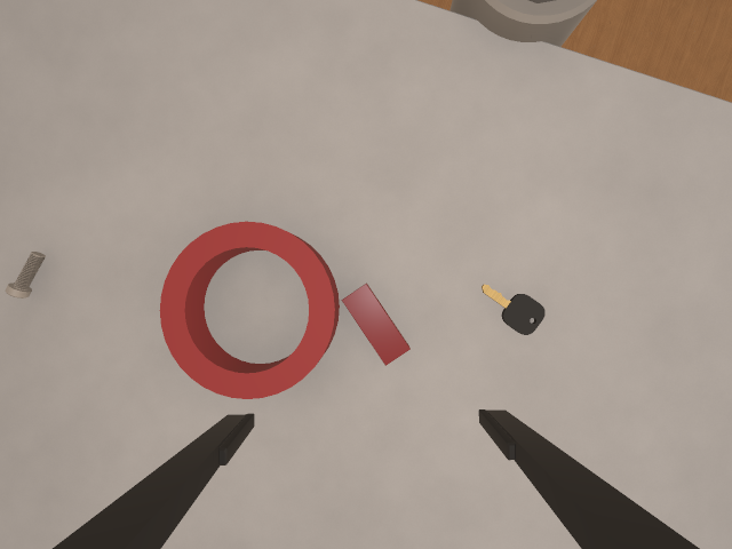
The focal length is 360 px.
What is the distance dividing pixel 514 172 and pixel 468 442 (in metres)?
0.178

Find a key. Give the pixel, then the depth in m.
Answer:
[518, 310], 0.231 m

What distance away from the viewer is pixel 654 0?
3.669 feet

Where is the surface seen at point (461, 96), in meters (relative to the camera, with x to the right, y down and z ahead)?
(0.063, -0.117, 0.237)

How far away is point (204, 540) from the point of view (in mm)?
242

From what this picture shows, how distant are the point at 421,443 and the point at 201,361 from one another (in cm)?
14.8

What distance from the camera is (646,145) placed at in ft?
0.762

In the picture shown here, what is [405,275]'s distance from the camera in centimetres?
23.8

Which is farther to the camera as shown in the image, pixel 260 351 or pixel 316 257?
pixel 260 351

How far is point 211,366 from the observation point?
218mm

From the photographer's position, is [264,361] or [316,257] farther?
[264,361]

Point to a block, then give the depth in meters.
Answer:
(376,324), 0.227 meters

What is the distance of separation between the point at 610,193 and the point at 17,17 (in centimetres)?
41.9

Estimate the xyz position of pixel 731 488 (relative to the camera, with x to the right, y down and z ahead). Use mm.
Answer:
(231, 136, 228)

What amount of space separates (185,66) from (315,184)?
0.394ft

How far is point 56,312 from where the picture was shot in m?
0.248

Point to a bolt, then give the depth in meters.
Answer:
(25,277), 0.239 meters

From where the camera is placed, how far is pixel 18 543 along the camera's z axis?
0.811 feet

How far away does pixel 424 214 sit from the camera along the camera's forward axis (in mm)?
238
